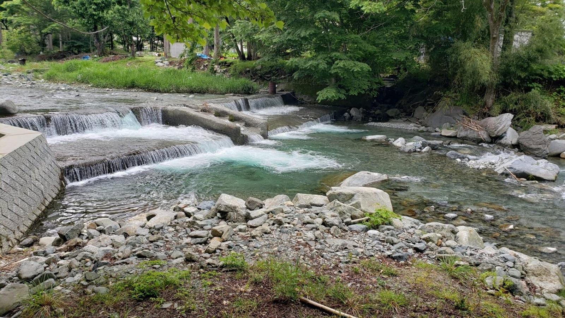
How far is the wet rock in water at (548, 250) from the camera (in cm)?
576.6
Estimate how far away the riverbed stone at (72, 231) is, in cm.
497.3
